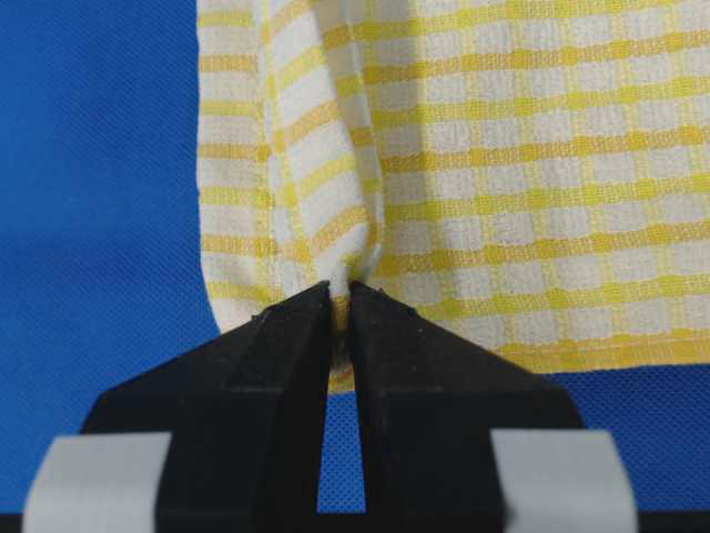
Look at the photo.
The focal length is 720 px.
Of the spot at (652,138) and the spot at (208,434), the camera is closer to the spot at (208,434).
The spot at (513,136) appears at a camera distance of 184 mm.
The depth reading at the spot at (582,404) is 178 mm.
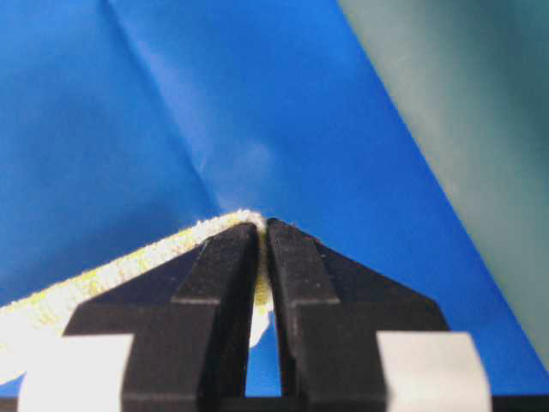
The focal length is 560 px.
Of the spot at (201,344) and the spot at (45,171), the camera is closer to the spot at (201,344).
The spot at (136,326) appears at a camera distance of 80 mm.
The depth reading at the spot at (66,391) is 72 mm.
